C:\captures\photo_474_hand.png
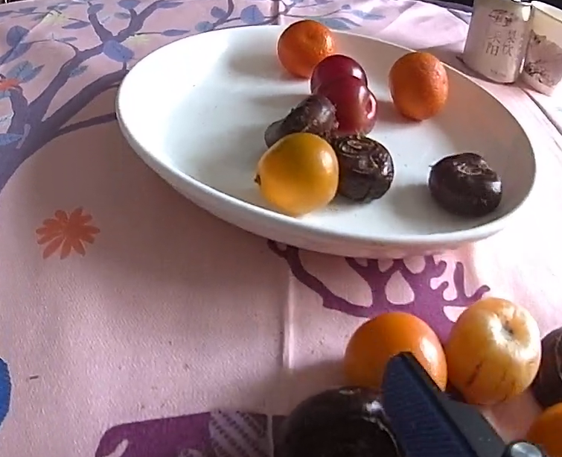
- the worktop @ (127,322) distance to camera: 17.4 centimetres
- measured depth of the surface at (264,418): 15.4 centimetres
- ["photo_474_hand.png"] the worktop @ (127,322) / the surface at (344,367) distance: 8.7 centimetres
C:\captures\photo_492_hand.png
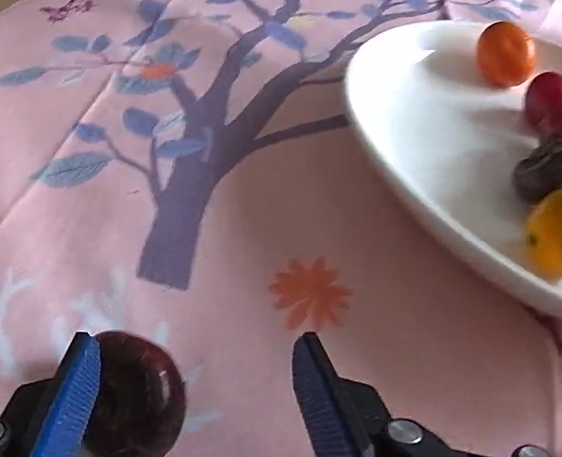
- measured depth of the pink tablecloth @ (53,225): 19.9 centimetres
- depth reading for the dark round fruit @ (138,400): 12.4 centimetres
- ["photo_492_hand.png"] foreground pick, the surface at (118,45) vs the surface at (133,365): the surface at (133,365)
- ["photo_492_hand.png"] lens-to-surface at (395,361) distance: 16.2 centimetres
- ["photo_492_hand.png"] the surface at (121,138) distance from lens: 24.7 centimetres
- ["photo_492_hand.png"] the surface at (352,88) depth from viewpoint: 21.9 centimetres
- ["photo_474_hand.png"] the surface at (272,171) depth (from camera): 20.0 centimetres
